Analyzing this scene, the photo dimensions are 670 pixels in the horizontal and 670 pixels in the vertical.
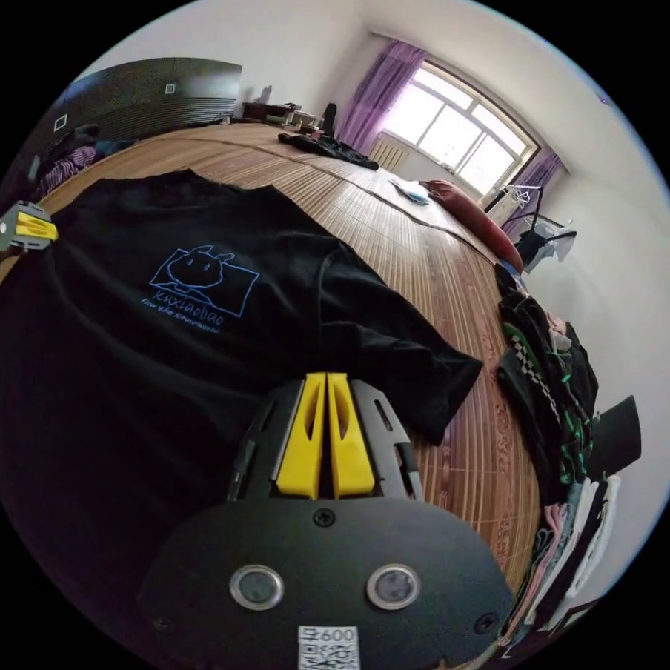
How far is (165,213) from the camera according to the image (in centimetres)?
23.1

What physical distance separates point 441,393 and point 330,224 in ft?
1.234

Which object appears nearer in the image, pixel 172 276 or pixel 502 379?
pixel 172 276

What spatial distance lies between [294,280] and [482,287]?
1.845 feet

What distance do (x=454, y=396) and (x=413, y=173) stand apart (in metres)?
5.103

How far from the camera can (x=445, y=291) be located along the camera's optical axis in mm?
422

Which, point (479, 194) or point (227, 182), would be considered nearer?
point (227, 182)

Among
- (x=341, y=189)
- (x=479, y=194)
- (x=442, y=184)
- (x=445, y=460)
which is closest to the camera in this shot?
(x=445, y=460)

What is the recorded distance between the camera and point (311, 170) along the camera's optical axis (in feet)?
1.982

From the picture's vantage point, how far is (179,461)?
0.371ft

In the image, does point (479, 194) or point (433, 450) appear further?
point (479, 194)

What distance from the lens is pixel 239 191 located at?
0.317 metres

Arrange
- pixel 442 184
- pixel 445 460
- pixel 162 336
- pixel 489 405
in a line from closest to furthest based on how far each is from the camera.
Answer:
1. pixel 162 336
2. pixel 445 460
3. pixel 489 405
4. pixel 442 184

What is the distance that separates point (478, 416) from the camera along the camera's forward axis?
254 millimetres

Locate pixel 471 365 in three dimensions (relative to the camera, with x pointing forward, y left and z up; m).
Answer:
(0.272, -0.204, -0.042)

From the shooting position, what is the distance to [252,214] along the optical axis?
29.9cm

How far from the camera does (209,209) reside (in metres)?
0.270

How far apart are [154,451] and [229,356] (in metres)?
0.104

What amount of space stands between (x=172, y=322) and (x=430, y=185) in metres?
1.738

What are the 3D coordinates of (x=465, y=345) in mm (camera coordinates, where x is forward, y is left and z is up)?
(336, -236, -15)

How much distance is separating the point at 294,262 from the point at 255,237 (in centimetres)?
8.0

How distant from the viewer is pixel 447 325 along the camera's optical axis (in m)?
0.350

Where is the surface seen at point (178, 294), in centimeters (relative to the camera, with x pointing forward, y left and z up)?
(17.7, 16.2, 4.5)
